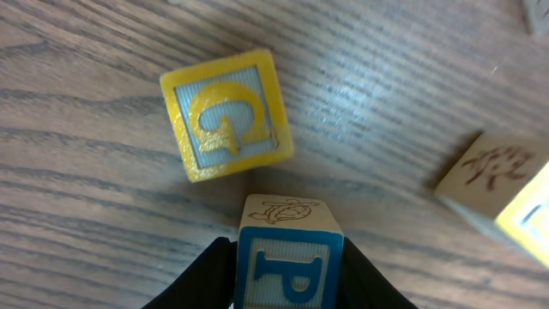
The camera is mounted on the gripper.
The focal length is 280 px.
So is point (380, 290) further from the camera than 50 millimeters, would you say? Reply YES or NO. YES
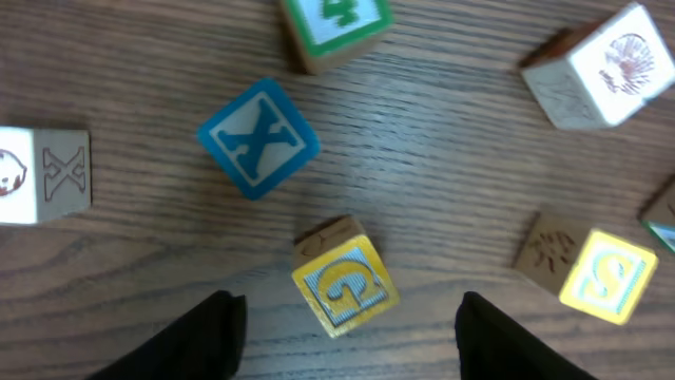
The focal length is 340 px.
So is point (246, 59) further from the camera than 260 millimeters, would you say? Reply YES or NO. NO
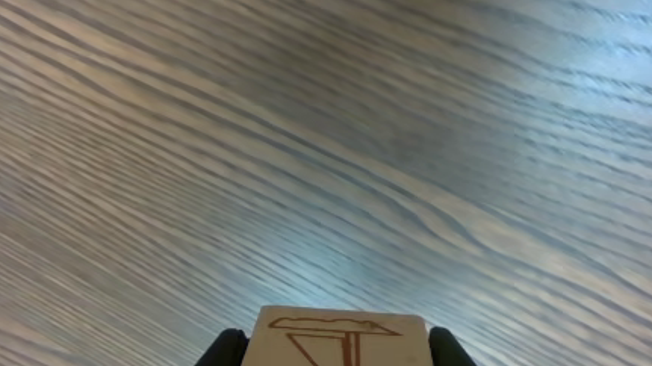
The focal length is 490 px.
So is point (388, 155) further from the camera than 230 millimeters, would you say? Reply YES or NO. NO
